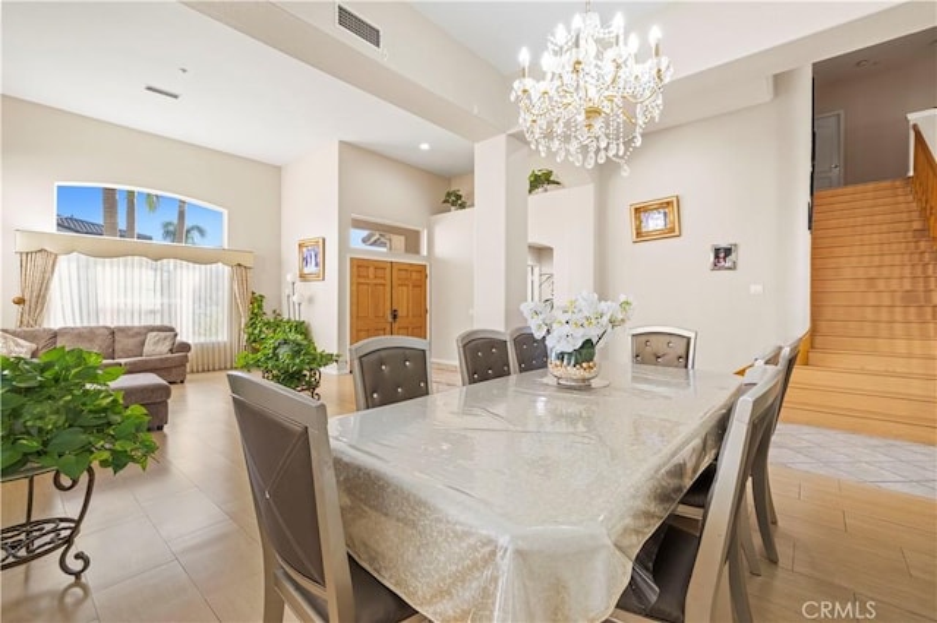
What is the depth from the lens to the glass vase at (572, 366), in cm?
202.7
